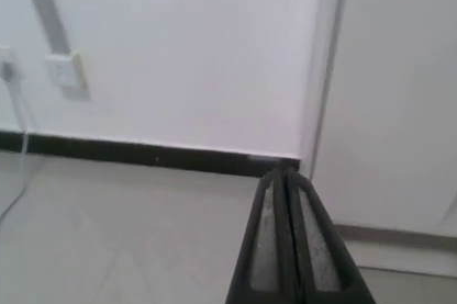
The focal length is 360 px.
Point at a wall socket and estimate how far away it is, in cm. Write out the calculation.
Location: (64, 66)
Opposite edges: (49, 72), (83, 70)
Size in the image = √((83 - 49)² + (72 - 70)²) = 34 px
Real size ≈ 6.9 cm
Distance from the camera = focal length · real size / size in the image = 360 · 6.9 / 34 = 73.1 cm
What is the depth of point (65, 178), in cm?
84.0
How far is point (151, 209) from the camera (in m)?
0.787
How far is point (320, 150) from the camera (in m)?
0.520
